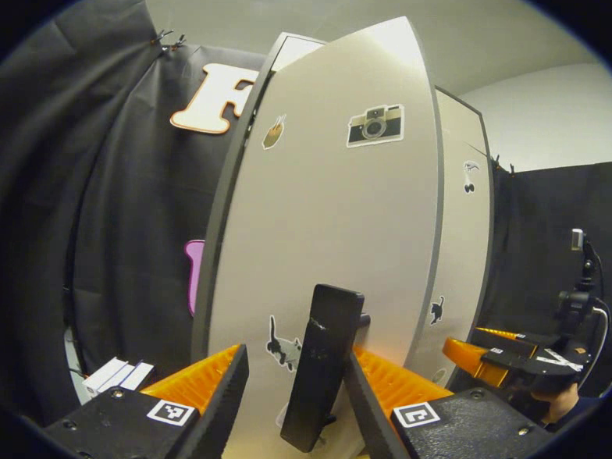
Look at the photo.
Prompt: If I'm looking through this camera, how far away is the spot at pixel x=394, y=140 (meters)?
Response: 0.152

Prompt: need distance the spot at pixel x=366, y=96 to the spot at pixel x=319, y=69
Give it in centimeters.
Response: 10.9

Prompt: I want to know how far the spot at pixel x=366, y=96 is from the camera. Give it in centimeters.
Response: 17.8

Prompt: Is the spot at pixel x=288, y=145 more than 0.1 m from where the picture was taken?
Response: yes

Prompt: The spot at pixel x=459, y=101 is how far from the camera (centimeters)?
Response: 43.0

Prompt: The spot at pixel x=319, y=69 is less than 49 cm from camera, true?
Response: yes

